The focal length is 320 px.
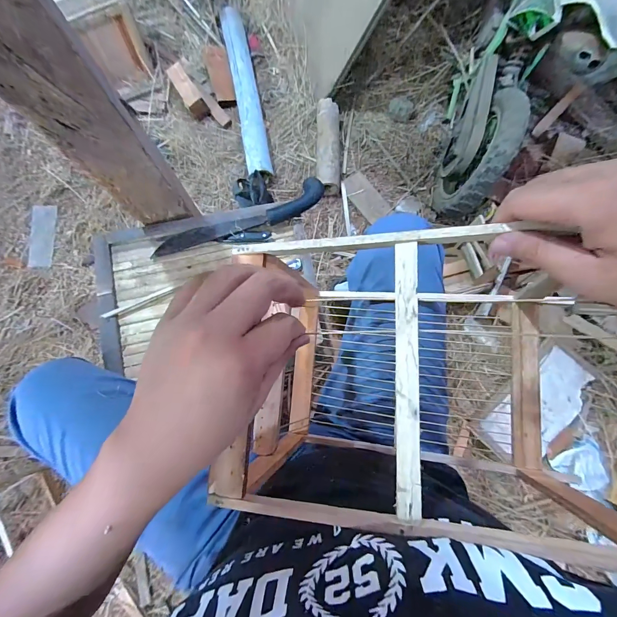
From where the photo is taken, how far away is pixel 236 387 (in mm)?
184

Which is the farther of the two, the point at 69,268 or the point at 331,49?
the point at 331,49

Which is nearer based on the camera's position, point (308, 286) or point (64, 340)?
point (308, 286)

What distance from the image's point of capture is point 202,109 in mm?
1130

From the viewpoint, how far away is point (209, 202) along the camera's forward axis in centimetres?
107.8

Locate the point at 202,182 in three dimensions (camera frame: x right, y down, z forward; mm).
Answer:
(-358, -427, 1093)

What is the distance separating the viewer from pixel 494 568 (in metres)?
0.17

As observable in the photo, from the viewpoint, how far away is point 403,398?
23.0 cm

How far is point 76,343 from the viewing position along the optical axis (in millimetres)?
923

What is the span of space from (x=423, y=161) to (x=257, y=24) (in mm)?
837

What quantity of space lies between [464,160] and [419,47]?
1.660 feet

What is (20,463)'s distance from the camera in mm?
818

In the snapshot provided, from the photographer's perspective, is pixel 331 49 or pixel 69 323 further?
pixel 331 49

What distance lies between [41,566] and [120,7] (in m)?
1.38

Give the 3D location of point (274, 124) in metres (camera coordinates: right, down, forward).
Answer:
(-0.122, -0.652, 1.143)

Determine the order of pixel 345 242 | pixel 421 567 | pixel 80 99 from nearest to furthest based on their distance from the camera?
pixel 421 567, pixel 345 242, pixel 80 99

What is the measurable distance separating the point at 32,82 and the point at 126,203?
232mm

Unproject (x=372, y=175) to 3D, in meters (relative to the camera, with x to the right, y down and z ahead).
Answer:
(0.220, -0.457, 1.111)

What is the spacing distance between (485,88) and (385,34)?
0.38 metres

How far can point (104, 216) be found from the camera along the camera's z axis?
1.02 metres

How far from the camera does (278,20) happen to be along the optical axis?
1222mm

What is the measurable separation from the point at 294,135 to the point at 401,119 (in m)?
0.39

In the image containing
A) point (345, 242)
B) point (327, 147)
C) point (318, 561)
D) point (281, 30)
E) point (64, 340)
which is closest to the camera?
point (318, 561)
